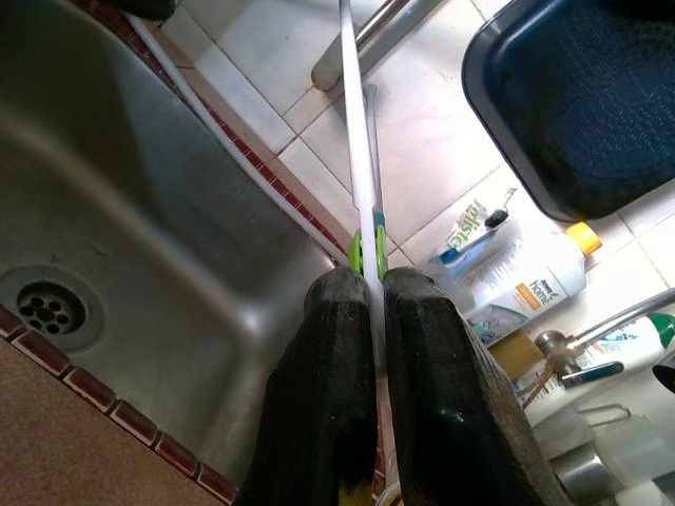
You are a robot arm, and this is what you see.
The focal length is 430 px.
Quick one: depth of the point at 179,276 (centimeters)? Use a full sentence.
As far as I can tell, the point at 179,276 is 47 cm from the camera.
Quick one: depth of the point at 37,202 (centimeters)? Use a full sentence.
As far as I can tell, the point at 37,202 is 39 cm from the camera.
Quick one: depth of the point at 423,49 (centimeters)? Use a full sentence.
As far as I can tell, the point at 423,49 is 47 cm from the camera.
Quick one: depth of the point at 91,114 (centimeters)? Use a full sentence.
As far as I can tell, the point at 91,114 is 42 cm from the camera.
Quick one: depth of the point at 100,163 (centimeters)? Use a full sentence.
As far as I can tell, the point at 100,163 is 44 cm from the camera.
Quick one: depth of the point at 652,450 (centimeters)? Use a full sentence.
As far as I can tell, the point at 652,450 is 57 cm from the camera.
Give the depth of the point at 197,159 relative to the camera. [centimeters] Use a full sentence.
Measured from the camera, the point at 197,159 is 43 cm away.
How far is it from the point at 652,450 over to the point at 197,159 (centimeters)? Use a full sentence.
Measured point to point, the point at 652,450 and the point at 197,159 are 69 cm apart.
